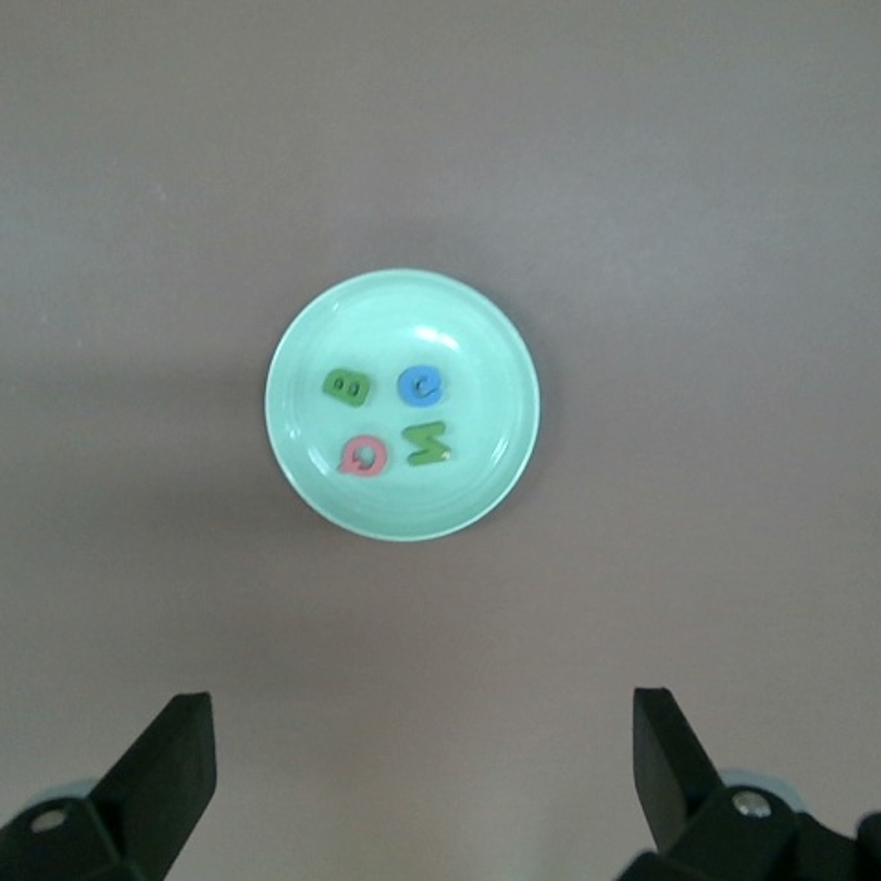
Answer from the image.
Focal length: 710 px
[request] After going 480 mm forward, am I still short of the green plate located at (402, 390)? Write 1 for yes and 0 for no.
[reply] 0
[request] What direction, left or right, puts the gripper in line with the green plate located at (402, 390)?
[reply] To line up with the green plate located at (402, 390), the gripper must shift left.
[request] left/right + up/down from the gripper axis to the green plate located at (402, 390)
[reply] To line the gripper up with the green plate located at (402, 390) in its own frame, it should move 36 mm to the left and 57 mm up.
